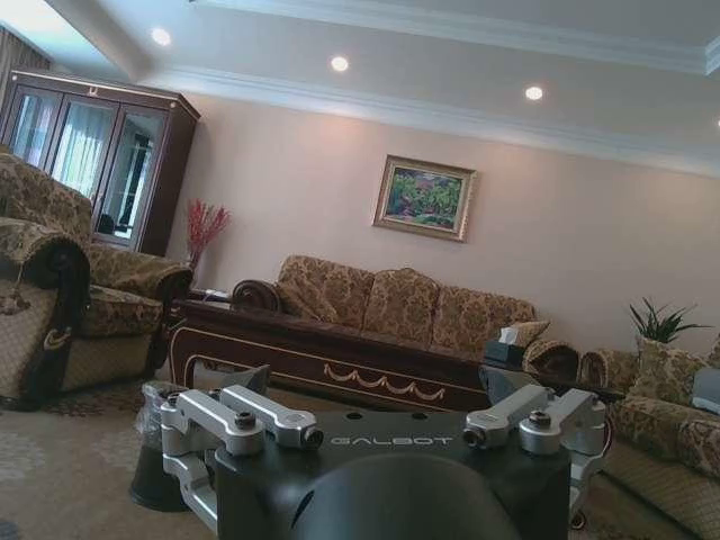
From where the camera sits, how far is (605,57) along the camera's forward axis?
2.802m

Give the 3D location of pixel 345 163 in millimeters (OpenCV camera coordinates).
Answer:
(-79, -969, 3899)

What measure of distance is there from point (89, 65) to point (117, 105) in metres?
0.729

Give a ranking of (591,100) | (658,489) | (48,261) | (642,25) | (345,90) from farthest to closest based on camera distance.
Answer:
(345,90) → (591,100) → (642,25) → (658,489) → (48,261)

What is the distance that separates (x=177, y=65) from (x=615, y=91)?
371.8 centimetres

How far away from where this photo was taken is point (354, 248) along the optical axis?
12.519 feet

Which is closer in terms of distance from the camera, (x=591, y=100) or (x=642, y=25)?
(x=642, y=25)

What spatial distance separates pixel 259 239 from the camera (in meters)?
3.886

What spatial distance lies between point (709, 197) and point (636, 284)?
971mm

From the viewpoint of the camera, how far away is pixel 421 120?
3.880 meters

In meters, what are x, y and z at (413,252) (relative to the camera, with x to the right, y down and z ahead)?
(0.500, -0.176, 3.774)

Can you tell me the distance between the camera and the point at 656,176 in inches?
145.22

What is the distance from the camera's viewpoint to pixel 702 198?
3.644 metres

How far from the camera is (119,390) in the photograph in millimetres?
2064

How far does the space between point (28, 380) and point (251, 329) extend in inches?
31.50

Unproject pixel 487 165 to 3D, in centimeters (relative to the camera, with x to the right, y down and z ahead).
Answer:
(114.8, -92.8, 380.0)

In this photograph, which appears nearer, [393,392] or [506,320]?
[393,392]

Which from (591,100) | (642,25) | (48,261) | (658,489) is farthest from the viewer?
(591,100)

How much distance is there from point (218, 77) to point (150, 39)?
2.009 ft

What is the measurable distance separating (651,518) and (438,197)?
8.709ft

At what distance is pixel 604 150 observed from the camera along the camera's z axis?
3.737m

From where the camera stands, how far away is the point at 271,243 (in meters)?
3.875

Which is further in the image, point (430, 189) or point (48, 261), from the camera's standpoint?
point (430, 189)
